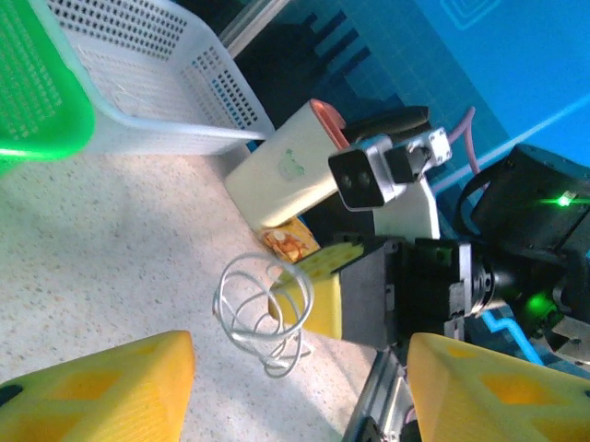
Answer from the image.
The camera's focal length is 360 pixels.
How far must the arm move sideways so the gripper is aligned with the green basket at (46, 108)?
Left by 0.232 m.
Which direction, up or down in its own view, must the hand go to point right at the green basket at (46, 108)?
Up.
